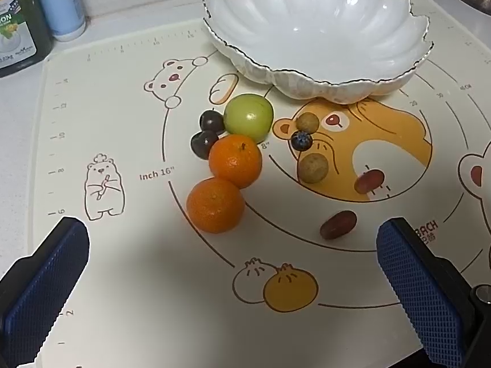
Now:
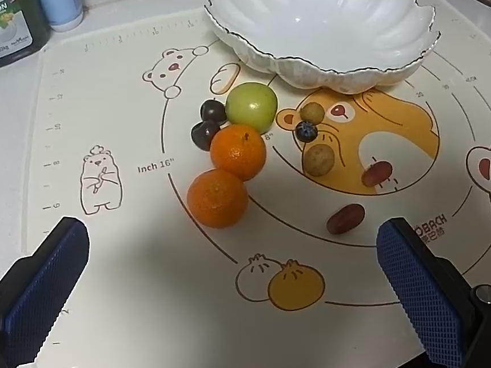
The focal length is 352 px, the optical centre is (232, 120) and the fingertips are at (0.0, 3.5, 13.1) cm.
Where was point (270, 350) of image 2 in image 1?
[265, 349]
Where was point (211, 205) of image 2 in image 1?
[209, 212]
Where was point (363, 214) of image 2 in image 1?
[355, 221]
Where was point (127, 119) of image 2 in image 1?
[129, 128]
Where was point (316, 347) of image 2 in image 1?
[311, 346]
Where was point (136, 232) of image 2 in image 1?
[137, 237]
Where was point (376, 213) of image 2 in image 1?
[369, 219]
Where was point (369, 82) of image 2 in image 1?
[362, 92]
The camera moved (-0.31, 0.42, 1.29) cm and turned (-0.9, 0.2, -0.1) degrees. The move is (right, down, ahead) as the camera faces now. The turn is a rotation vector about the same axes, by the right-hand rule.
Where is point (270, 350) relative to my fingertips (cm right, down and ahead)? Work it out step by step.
Same point in image 1: (265, 349)
Lens distortion: too large to triangulate
Depth ≈ 20.5 cm
Right of the camera ≈ 2.6 cm
Down from the camera ≈ 15.9 cm
Offset = (right, down, depth) − fingertips = (2.6, 15.9, 20.5) − (0.0, 3.5, 13.1) = (2.6, 12.4, 7.4) cm
Between the fingers? no
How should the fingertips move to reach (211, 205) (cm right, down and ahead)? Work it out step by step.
Same point in image 1: (209, 212)
Lens distortion: small
Without the rotation = (209, 212) rotated by (0.9, -0.2, 0.1) degrees = (208, 206)
Disparity in x = 208 − 211 = -3 px, too small to triangulate
Depth ≈ 25.1 cm
Right of the camera = (x − centre x) × depth / focal length = (211 − 232) × 25.1 / 352 = -1.5 cm
Down from the camera = (y − centre y) × depth / focal length = (205 − 120) × 25.1 / 352 = 6.1 cm
Offset = (right, down, depth) − fingertips = (-1.5, 6.1, 25.1) − (0.0, 3.5, 13.1) = (-1.5, 2.6, 12.0) cm
Between the fingers? no
